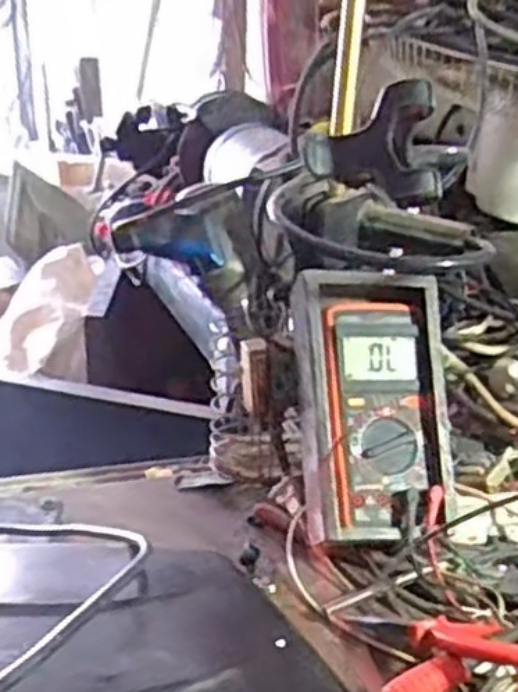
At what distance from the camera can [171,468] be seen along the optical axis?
831 millimetres

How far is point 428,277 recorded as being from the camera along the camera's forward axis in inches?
27.97

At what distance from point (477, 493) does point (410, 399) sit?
102 millimetres

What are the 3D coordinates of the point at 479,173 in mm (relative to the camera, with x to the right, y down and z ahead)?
(278, -214, 1146)

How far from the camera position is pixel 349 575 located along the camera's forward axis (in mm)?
662

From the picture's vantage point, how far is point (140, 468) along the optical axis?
82.9cm

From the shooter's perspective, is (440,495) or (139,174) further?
(139,174)

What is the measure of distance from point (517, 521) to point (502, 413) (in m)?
0.13

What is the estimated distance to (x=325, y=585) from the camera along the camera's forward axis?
661 millimetres

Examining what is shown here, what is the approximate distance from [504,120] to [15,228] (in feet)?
5.95

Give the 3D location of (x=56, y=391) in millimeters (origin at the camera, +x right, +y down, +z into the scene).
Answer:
(-236, 56, 1078)

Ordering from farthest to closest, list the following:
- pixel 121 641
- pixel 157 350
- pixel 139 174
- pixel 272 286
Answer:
pixel 139 174, pixel 157 350, pixel 272 286, pixel 121 641

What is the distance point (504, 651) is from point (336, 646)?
0.13m

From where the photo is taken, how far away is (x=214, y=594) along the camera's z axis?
0.47 m

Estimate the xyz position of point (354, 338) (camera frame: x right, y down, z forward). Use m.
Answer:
(0.075, -0.005, 0.700)

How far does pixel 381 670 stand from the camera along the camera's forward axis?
0.58 metres

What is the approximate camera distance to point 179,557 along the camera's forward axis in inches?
20.20

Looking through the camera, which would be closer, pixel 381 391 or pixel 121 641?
pixel 121 641

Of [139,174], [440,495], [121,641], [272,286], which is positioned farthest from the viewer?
[139,174]

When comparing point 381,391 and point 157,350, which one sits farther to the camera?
point 157,350

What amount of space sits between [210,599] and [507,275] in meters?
0.75

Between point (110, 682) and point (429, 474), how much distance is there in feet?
1.13

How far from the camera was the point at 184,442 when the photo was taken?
40.14 inches
